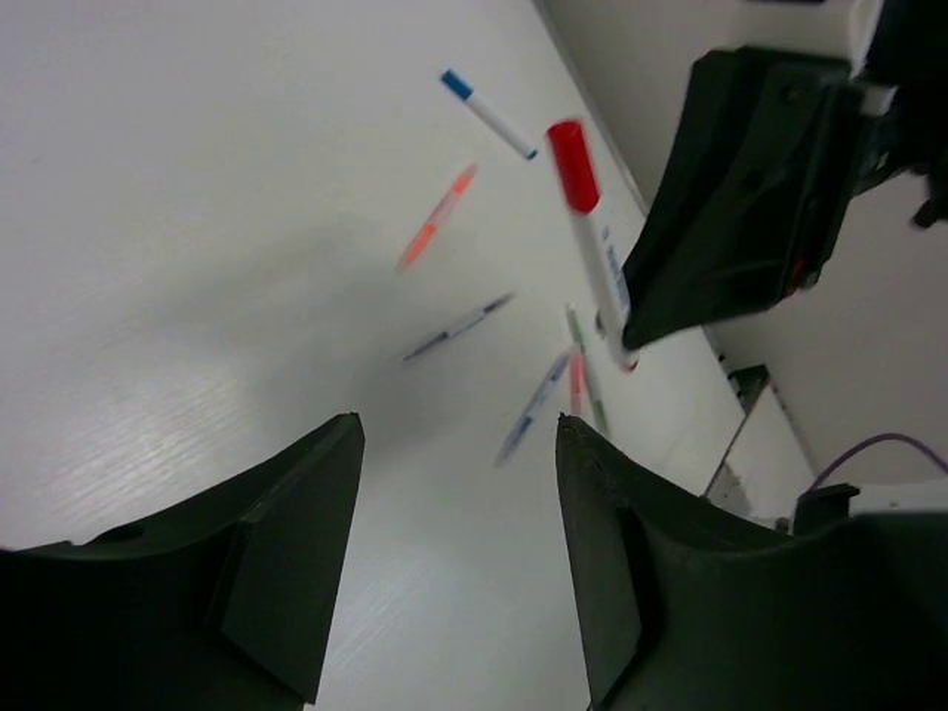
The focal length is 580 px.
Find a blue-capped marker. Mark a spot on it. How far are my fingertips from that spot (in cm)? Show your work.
Where the fingertips would meet: at (453, 428), depth ≈ 14.9 cm
Blue-capped marker: at (462, 89), depth ≈ 55.9 cm
Forward = object depth − fingertip depth = 55.9 − 14.9 = 41.0 cm
Right of the fingertips ≈ -1.0 cm
Down from the fingertips ≈ -27.6 cm
Straight-line distance = √(forward² + right² + down²) = √(41.0² + (-1.0)² + (-27.6)²) = 49.4 cm
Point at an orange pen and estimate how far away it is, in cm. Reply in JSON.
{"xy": [449, 200], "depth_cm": 51.3}
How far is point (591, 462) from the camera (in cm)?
10.7
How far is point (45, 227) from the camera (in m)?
0.306
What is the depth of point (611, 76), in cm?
77.6
